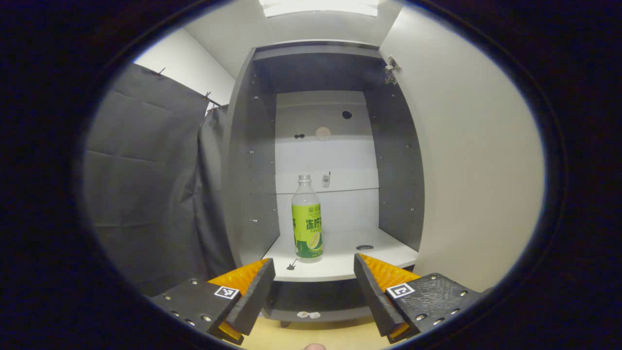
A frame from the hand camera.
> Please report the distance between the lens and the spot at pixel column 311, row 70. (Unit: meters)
About 0.402 meters
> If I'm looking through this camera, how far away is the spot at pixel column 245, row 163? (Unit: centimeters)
About 30.1 centimeters
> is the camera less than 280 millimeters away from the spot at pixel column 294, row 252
No
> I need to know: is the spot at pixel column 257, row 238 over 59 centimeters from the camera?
No
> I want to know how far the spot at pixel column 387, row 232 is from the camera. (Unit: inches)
About 18.0 inches
